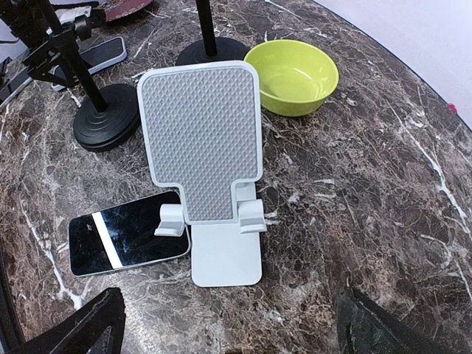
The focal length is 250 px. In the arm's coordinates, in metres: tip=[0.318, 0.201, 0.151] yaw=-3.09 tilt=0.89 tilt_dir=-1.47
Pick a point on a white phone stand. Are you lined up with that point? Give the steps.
White phone stand: pixel (203, 140)
Where the gripper would land if lowered straight down: (238, 297)
Offset right in the image: about -0.015 m
Offset up in the image: about 0.084 m
Image right, in the arm's axes = (cos(yaw), sin(yaw)) = (cos(-3.09), sin(-3.09)) = (-0.999, -0.052)
Image up, in the arm's axes = (-sin(yaw), cos(yaw)) = (0.052, -0.999)
Move = offset right * image right + offset up * image up = -0.015 * (-0.999, -0.052) + 0.084 * (0.052, -0.999) = (0.019, -0.083) m
New position = tip + move = (0.318, 0.201) + (0.019, -0.083) = (0.337, 0.118) m
Length of the move = sqrt(0.019^2 + (-0.083)^2) = 0.085 m
Lined up (within 0.02 m)? 0.085 >= 0.02, so no
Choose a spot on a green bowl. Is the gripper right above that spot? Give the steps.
Green bowl: pixel (293, 76)
Where the gripper would land if lowered straight down: (238, 297)
Offset right in the image: about 0.079 m
Offset up in the image: about 0.261 m
Image right, in the arm's axes = (cos(yaw), sin(yaw)) = (cos(-3.09), sin(-3.09)) = (-0.999, -0.052)
Image up, in the arm's axes = (-sin(yaw), cos(yaw)) = (0.052, -0.999)
Move = offset right * image right + offset up * image up = 0.079 * (-0.999, -0.052) + 0.261 * (0.052, -0.999) = (-0.065, -0.265) m
New position = tip + move = (0.318, 0.201) + (-0.065, -0.265) = (0.253, -0.064) m
Length of the move = sqrt((-0.065)^2 + (-0.265)^2) = 0.273 m
Lined up (within 0.02 m)? 0.273 >= 0.02, so no
